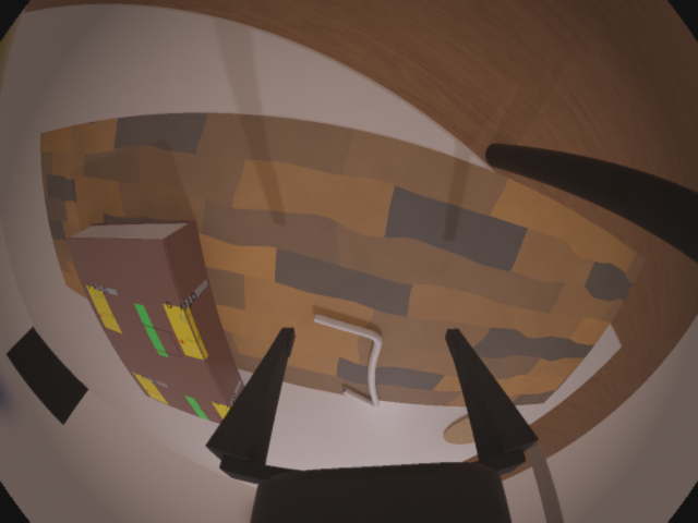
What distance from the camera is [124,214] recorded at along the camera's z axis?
14.6 cm

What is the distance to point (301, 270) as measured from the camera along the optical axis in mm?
156

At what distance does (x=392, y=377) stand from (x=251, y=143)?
0.20 metres

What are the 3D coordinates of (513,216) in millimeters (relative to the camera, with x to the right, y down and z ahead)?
(98, -27, 129)

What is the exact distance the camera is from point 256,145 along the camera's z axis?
0.12 metres

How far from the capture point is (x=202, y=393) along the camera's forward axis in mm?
183

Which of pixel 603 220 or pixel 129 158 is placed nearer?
pixel 129 158

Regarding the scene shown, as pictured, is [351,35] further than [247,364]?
Yes

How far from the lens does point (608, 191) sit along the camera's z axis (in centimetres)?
25.9

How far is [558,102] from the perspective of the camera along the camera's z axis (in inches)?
23.81

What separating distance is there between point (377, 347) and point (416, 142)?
0.13 metres

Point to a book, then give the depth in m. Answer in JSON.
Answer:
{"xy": [159, 312], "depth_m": 0.140}

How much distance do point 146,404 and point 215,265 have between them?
1.350ft

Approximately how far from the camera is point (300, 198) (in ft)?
0.44

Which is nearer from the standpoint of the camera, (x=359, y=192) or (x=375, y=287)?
(x=359, y=192)

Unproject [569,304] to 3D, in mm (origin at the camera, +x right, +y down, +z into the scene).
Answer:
(182, 35, 154)

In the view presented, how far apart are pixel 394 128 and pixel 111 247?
19.2 centimetres

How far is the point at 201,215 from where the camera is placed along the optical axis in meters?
0.14
